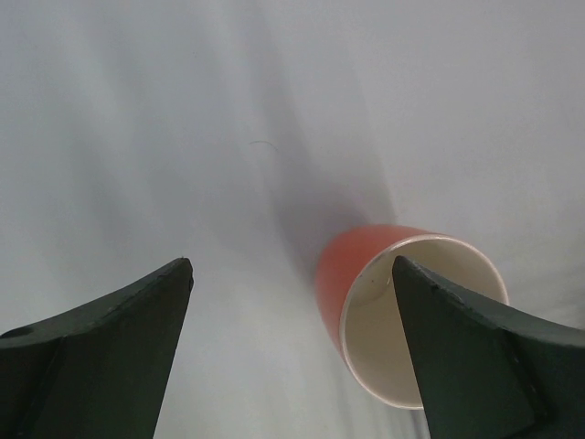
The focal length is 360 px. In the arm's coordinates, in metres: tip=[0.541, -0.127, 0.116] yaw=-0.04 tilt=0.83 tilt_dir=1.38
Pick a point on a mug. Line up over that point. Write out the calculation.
Mug: at (453, 256)
Spot straight below the gripper: (271, 240)
Gap right in the picture: about 0.080 m
Gap up in the picture: about -0.001 m
Picture right, in the arm's axes = (cos(yaw), sin(yaw)) = (cos(-0.04), sin(-0.04)) = (0.999, -0.040)
Picture up, in the arm's axes = (-sin(yaw), cos(yaw)) = (0.040, 0.999)
Move = gap right * picture right + gap up * picture up = 0.080 * (0.999, -0.040) + (-0.001) * (0.040, 0.999) = (0.080, -0.004) m
New position = tip + move = (0.541, -0.127) + (0.080, -0.004) = (0.621, -0.131) m
Length of the move = sqrt(0.080^2 + (-0.004)^2) = 0.080 m
Lined up before the move (within 0.02 m)? 0.080 >= 0.02, so no
